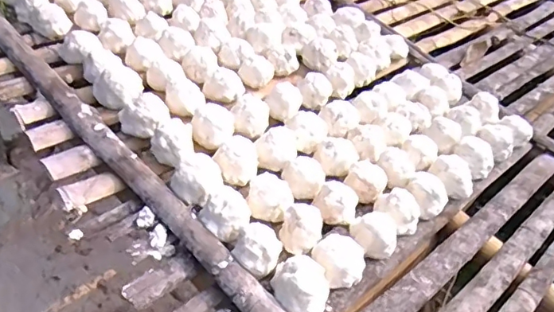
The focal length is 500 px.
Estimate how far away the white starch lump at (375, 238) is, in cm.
78.4
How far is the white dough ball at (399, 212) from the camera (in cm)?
84.0
